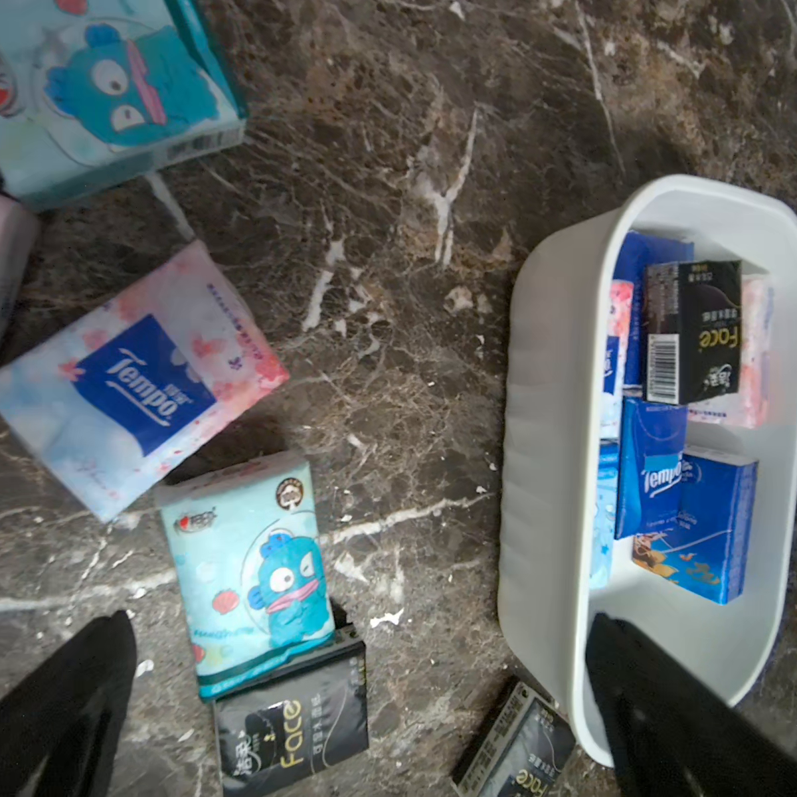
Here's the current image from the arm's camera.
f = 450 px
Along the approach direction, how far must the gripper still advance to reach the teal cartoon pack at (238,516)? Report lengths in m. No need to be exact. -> 0.06 meters
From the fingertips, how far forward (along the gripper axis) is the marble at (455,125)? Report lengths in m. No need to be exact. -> 0.18 meters
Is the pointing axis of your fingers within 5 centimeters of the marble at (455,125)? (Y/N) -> N
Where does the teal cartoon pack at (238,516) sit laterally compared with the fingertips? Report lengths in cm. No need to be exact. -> 5 centimeters left
